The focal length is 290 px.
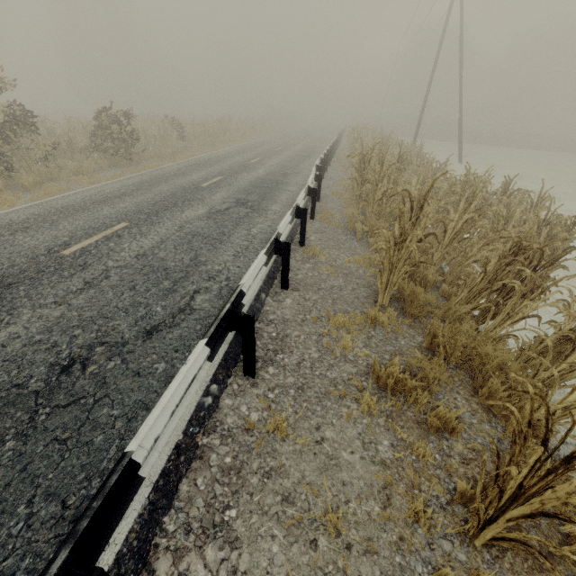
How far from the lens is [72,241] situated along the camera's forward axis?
5.78 m

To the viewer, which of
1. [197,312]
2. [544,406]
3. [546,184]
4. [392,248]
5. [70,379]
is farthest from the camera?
[546,184]

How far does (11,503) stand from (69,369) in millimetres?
1285

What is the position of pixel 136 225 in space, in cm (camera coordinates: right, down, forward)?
(-352, -145, 669)

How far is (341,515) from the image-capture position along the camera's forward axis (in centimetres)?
220

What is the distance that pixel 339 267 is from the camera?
599cm

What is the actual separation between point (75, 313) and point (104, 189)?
292 inches

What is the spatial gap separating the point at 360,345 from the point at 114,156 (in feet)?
55.2

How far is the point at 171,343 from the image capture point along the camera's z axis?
3.59 m

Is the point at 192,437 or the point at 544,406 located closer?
the point at 544,406

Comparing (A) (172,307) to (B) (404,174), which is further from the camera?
(B) (404,174)

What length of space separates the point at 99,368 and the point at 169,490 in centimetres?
158

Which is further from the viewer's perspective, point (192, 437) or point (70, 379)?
point (70, 379)

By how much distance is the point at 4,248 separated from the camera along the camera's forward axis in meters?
5.40

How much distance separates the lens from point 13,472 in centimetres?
227

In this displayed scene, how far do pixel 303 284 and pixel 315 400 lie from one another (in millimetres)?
2490

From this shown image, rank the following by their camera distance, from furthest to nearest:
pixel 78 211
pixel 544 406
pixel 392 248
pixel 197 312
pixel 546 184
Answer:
1. pixel 546 184
2. pixel 78 211
3. pixel 392 248
4. pixel 197 312
5. pixel 544 406

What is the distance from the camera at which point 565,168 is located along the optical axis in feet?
83.6

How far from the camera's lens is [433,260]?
572 centimetres

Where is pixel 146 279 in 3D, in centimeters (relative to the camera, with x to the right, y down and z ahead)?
(-234, -14, 475)
